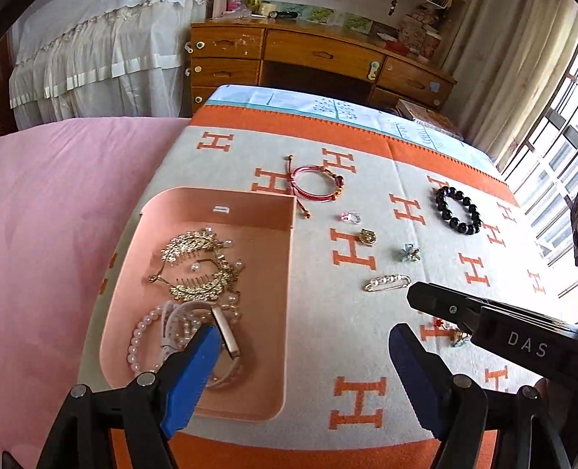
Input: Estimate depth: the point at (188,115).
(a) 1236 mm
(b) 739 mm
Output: (a)
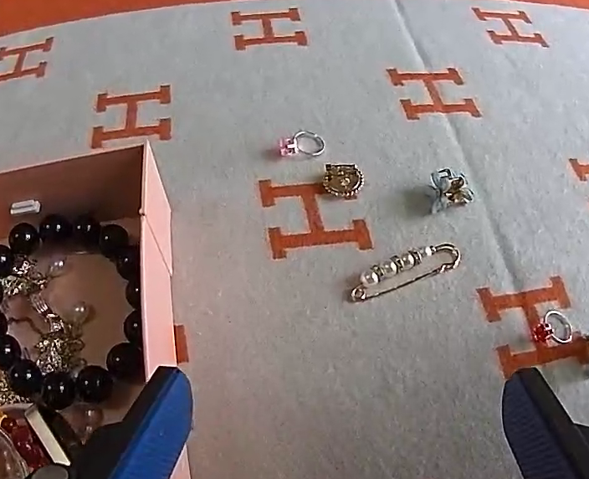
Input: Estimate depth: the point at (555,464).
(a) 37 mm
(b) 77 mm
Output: (b)
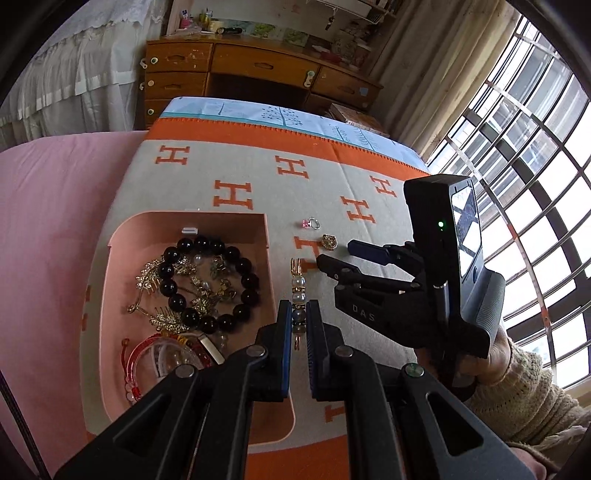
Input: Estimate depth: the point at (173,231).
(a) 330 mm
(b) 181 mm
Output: (b)
